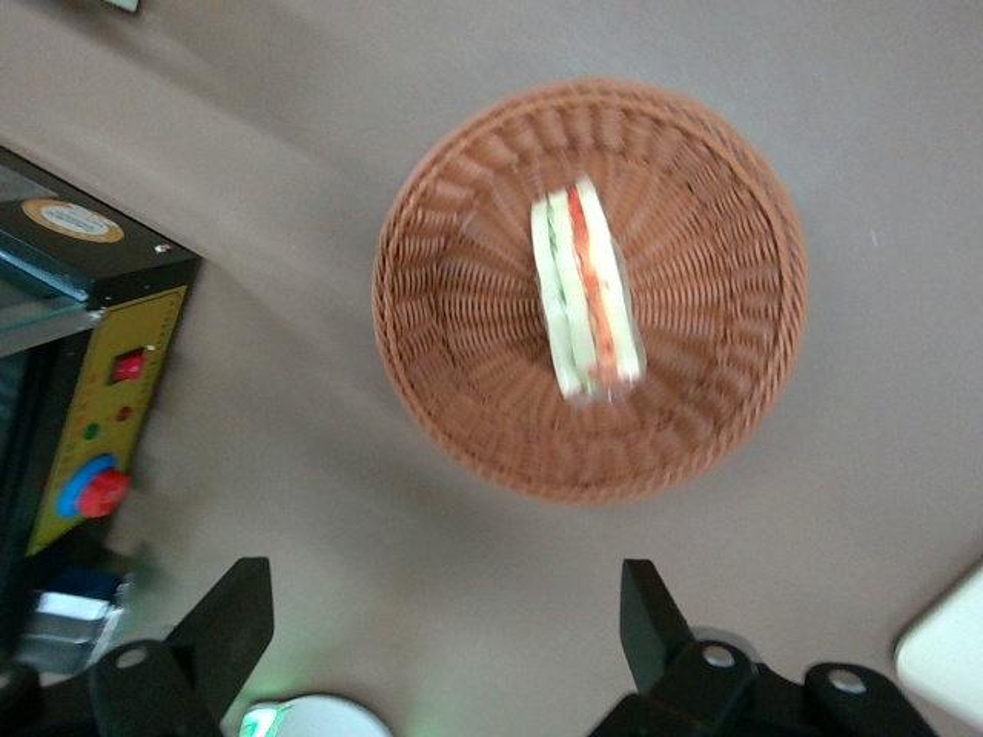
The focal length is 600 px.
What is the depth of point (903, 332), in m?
0.437
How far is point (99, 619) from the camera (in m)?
0.527
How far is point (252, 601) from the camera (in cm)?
13.7
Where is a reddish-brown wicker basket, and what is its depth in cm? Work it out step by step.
Pixel: (704, 226)
Edges: (413, 415), (768, 167)
Size in pixels = sqrt((768 - 413)^2 + (415 - 167)^2) = 433 px
Physical size: about 28.9 cm
Distance = focal length * physical size / size in pixels = 600 * 28.9 / 433 = 40.0 cm
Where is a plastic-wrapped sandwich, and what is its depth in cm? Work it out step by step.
Pixel: (595, 344)
Edges: (543, 301), (626, 281)
Size in pixels = sqrt((626 - 543)^2 + (301 - 281)^2) = 85 px
Physical size: about 5.3 cm
Distance = focal length * physical size / size in pixels = 600 * 5.3 / 85 = 37.4 cm
